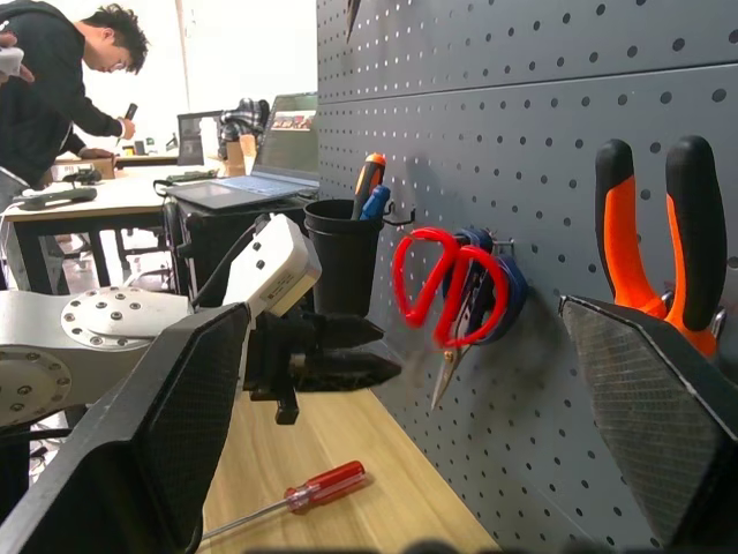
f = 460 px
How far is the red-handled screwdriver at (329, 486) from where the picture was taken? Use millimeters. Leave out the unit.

454

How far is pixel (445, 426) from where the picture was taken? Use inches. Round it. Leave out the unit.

18

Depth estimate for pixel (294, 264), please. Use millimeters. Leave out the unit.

251

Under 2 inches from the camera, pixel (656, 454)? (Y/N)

N.

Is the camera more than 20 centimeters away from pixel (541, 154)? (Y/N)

Y.

